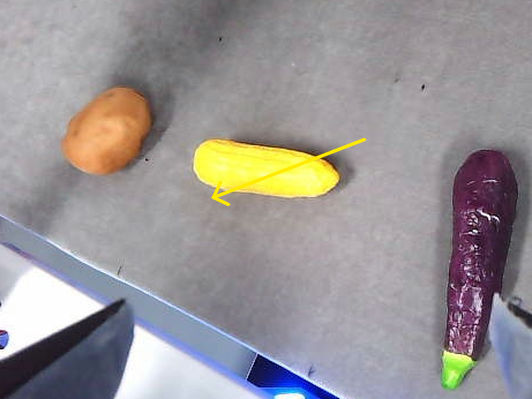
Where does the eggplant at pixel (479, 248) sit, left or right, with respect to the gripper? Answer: right
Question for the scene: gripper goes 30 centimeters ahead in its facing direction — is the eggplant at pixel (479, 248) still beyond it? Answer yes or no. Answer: no
